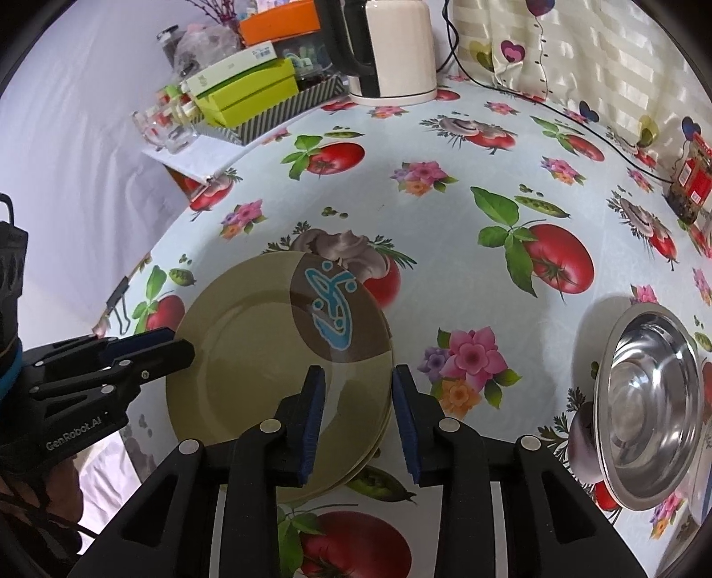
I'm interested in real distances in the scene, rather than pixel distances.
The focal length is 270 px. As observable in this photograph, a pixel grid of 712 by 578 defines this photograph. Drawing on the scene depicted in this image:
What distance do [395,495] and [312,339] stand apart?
0.100 metres

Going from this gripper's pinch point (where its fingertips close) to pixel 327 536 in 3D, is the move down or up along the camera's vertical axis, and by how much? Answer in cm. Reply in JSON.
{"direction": "down", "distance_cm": 9.9}

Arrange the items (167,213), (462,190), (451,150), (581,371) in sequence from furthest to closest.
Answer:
(167,213) → (451,150) → (462,190) → (581,371)

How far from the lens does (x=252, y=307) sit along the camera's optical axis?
0.163m

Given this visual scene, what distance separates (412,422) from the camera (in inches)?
3.15

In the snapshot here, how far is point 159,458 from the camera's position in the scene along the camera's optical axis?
150 millimetres

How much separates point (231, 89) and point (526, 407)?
519 mm

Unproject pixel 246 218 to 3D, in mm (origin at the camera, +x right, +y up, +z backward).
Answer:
(-110, 84, -252)

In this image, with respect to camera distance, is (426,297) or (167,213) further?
(167,213)

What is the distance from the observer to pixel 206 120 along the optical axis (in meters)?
0.468

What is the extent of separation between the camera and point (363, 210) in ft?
0.732

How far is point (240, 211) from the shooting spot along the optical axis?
26.1cm

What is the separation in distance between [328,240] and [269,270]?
0.214 ft

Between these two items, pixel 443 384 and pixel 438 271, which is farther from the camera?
pixel 438 271

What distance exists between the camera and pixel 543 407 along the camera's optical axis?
0.125 meters

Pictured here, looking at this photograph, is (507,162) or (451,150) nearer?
(507,162)

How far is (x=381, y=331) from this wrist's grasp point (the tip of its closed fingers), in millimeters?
25

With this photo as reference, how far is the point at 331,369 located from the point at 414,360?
0.051 meters

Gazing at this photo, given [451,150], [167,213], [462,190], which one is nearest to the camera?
[462,190]

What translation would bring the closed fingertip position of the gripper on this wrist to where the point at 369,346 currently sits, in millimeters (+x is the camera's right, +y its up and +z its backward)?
(6, 15, -1)

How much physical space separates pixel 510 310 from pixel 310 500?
0.171 meters

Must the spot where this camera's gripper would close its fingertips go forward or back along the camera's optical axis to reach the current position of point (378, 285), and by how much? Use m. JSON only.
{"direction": "forward", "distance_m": 0.056}

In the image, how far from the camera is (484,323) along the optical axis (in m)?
0.158

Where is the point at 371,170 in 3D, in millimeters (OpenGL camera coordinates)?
(16, 131, -249)

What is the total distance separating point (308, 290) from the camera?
15.5 centimetres

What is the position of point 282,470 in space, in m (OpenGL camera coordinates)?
(-0.019, -0.044, -0.060)
